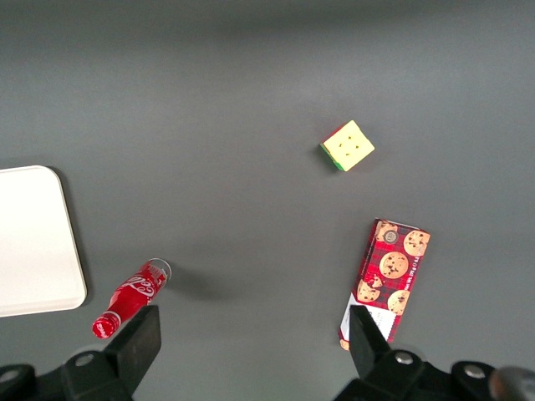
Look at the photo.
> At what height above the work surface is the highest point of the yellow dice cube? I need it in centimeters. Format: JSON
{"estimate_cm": 6.1}
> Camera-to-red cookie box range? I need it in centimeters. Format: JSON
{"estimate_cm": 53.7}
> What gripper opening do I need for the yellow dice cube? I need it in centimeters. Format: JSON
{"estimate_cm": 5.8}
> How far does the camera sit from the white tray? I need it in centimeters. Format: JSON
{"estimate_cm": 58.8}
